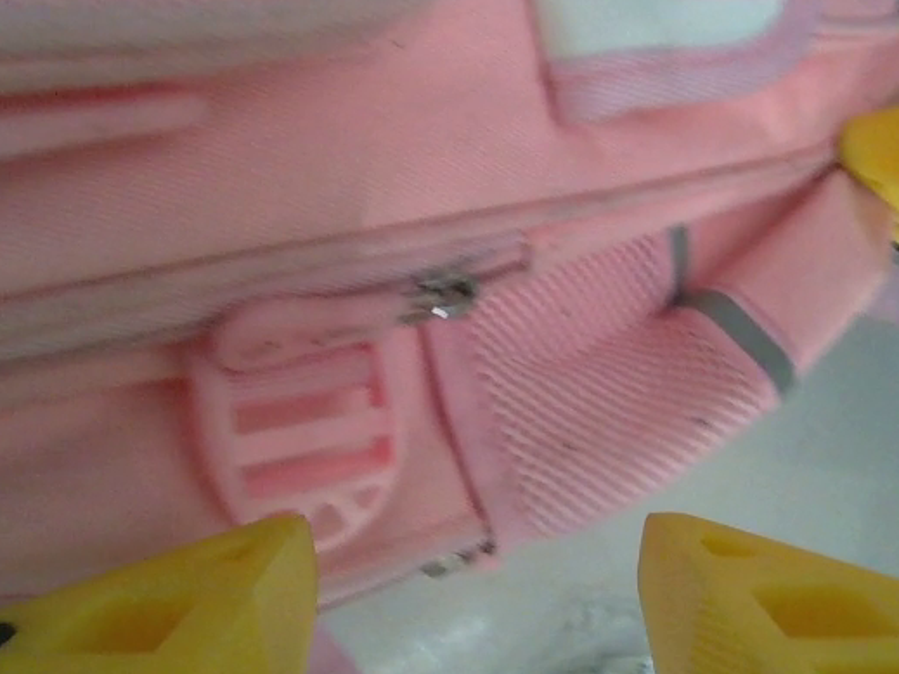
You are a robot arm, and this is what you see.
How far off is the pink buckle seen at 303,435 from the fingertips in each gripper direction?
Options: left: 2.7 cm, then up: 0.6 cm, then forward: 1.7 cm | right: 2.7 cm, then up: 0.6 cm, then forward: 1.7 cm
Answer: left: 2.7 cm, then up: 0.6 cm, then forward: 1.7 cm
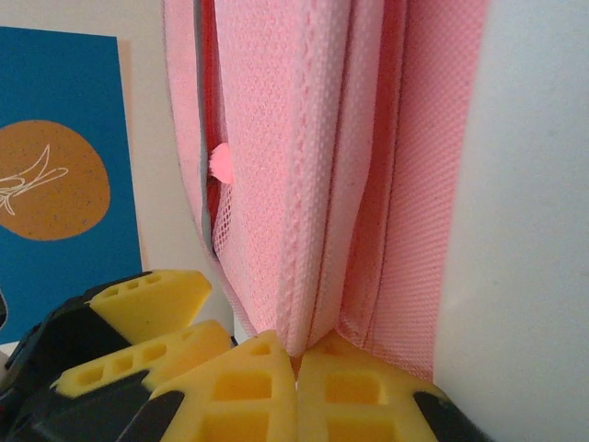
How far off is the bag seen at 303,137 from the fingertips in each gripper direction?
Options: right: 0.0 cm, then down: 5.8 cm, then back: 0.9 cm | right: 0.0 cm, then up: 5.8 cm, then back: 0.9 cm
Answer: right: 0.0 cm, then up: 5.8 cm, then back: 0.9 cm
